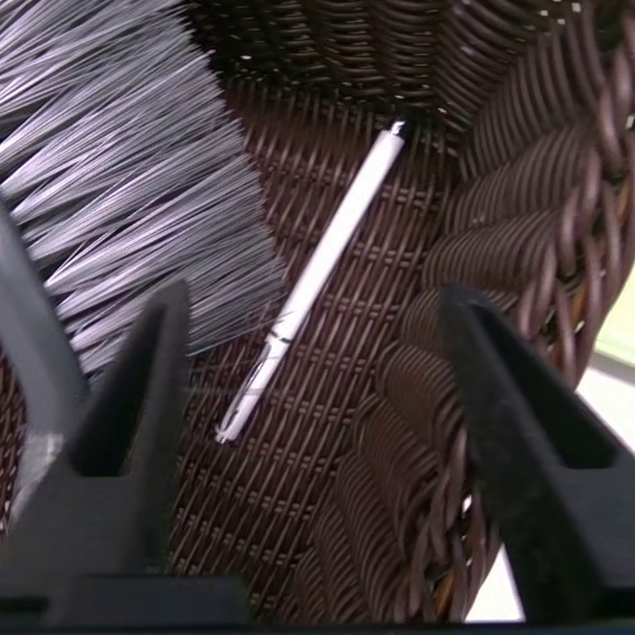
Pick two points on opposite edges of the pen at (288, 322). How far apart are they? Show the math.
Physical size ≈ 14.3 cm
Endpoints: (222, 443), (401, 120)
Size in the image = √((401 - 222)² + (443 - 120)²) = 369 px
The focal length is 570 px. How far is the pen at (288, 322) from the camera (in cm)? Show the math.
Distance = focal length × physical size / size in the image = 570 × 14.3 / 369 = 22.1 cm
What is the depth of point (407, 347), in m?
0.191
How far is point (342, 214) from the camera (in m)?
0.213
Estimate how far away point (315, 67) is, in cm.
20.4
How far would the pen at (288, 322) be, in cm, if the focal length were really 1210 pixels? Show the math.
Distance = focal length × physical size / size in the image = 1210 × 14.3 / 369 = 46.9 cm
